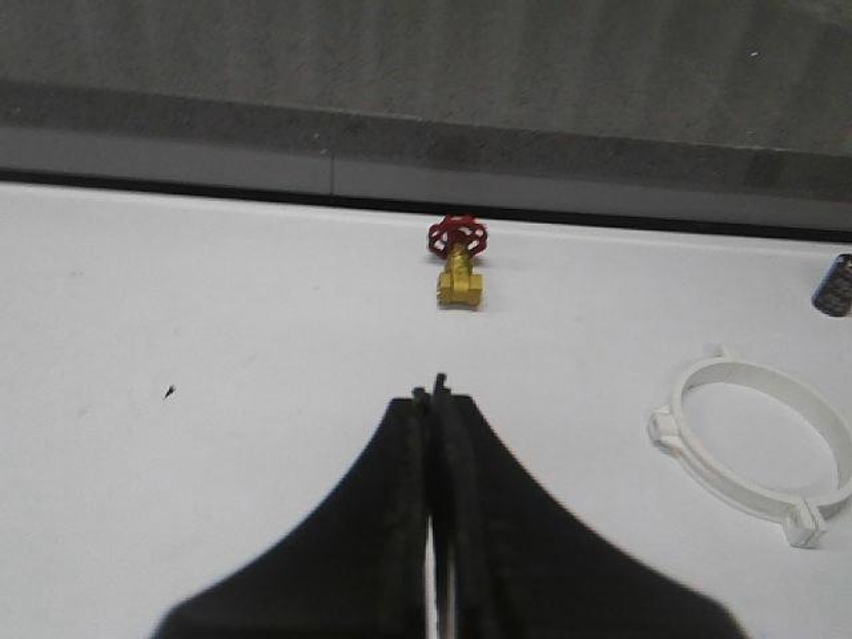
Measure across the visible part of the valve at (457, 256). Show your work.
Real span ≈ 7.4 cm
Edges: (457, 216), (457, 302)
Span in pixels = 302 − 216 = 86 px
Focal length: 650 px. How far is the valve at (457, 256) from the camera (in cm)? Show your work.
Distance = focal length × real span ÷ span in pixels = 650 × 7.4 ÷ 86 = 55.9 cm
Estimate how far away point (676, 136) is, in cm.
58.1
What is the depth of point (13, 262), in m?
0.51
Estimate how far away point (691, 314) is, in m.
0.55
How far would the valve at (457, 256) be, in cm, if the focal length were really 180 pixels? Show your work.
Distance = focal length × real span ÷ span in pixels = 180 × 7.4 ÷ 86 = 15.5 cm
